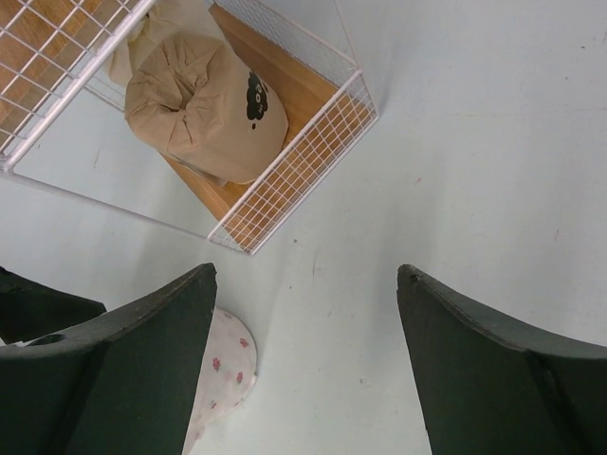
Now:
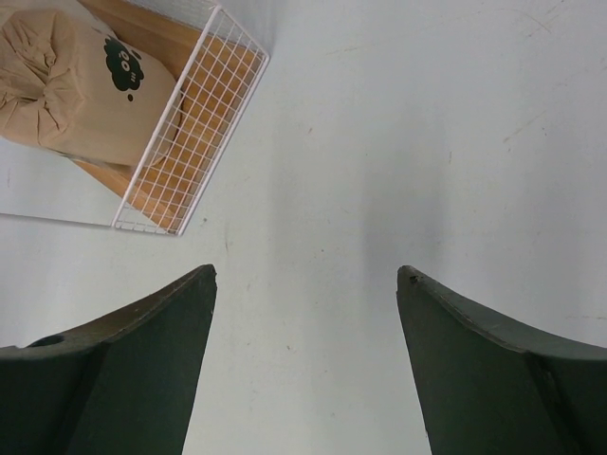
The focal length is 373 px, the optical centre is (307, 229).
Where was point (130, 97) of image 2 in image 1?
[254, 125]
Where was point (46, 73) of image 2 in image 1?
[190, 90]
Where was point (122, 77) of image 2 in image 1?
[253, 107]
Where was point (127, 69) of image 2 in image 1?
[258, 101]
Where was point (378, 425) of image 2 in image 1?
out of view
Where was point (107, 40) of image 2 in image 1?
[250, 73]
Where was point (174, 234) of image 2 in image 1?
[248, 253]
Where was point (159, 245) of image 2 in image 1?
[230, 258]
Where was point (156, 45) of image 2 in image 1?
[271, 75]
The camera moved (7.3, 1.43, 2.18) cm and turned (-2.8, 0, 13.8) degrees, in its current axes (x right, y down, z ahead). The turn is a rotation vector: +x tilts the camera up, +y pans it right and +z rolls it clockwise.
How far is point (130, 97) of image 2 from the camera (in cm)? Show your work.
Same point in image 1: (254, 125)
Lens distortion: small
Corrected for the turn = (254, 125) rotated by (2.8, 0, -13.8) degrees = (227, 121)
Parallax in x = 227 - 130 = 97 px
Pixels from centre = 227 - 307 = -80 px
Depth = (focal length × move right - pixels from centre × move ahead) / parallax = (373 × 7.3 - (-80) × 2.18) / 97 = (2722.9 - (-174.4)) / 97 = 2897.3 / 97 = 29.9 cm
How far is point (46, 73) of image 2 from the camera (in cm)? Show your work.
Same point in image 1: (190, 90)
Lens distortion: small
Corrected for the turn = (190, 90) rotated by (2.8, 0, -13.8) degrees = (155, 102)
Parallax in x = 155 - 46 = 109 px
Pixels from centre = 155 - 307 = -152 px
Depth = (focal length × move right - pixels from centre × move ahead) / parallax = (373 × 7.3 - (-152) × 2.18) / 109 = (2722.9 - (-331.36)) / 109 = 3054.26 / 109 = 28.0 cm
